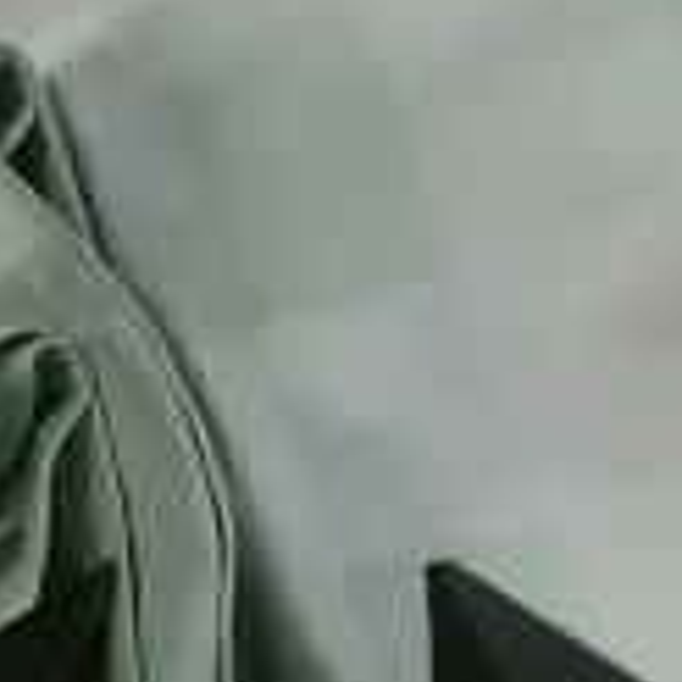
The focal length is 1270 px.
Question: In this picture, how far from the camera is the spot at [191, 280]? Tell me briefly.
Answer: In camera coordinates, the spot at [191, 280] has a depth of 22.6cm.

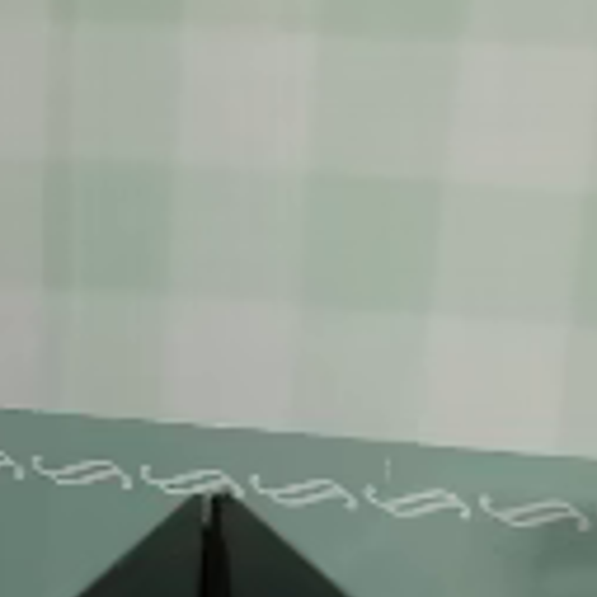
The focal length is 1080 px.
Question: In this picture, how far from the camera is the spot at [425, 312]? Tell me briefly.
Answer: In camera coordinates, the spot at [425, 312] has a depth of 33.5cm.

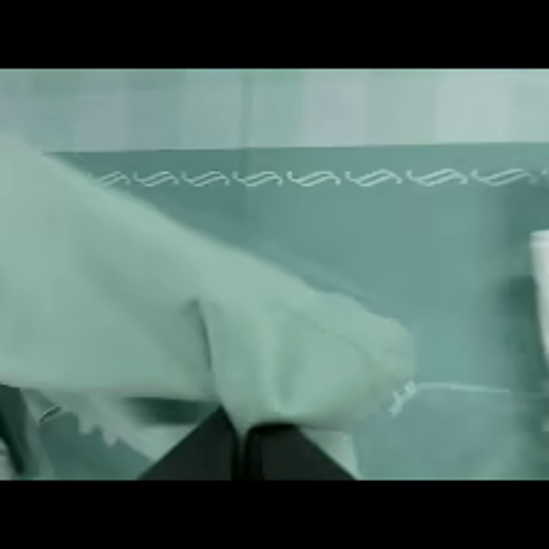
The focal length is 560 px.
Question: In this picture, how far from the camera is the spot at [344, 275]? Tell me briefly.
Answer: In camera coordinates, the spot at [344, 275] has a depth of 33.4cm.

